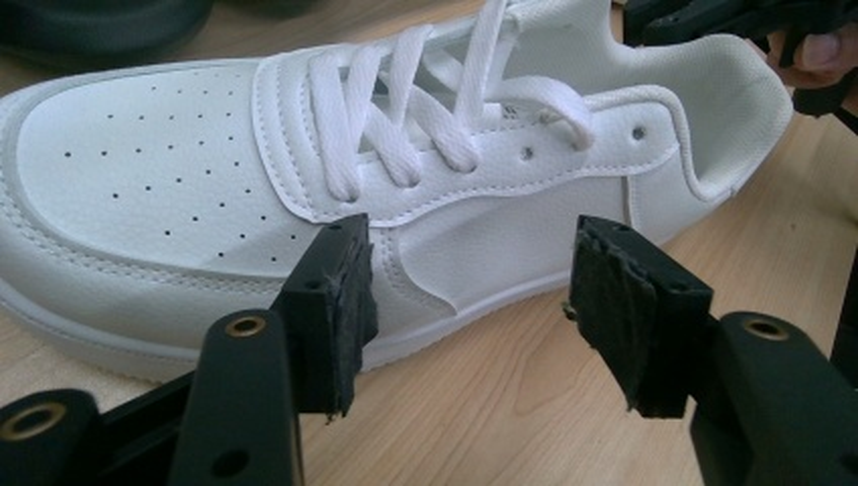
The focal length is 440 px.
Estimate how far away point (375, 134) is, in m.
0.122
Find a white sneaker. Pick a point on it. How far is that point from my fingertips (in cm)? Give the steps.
Where the fingertips would meet: at (468, 250), depth ≈ 11.2 cm
White sneaker: at (183, 167), depth ≈ 11.3 cm
Ahead = object depth - fingertip depth = 11.3 - 11.2 = 0.1 cm
Right of the fingertips ≈ -7.3 cm
Down from the fingertips ≈ -2.2 cm
Total distance = sqrt(ahead^2 + right^2 + down^2) = sqrt(0.1^2 + (-7.3)^2 + (-2.2)^2) = 7.6 cm
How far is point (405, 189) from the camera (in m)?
0.121
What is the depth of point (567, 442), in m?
0.178
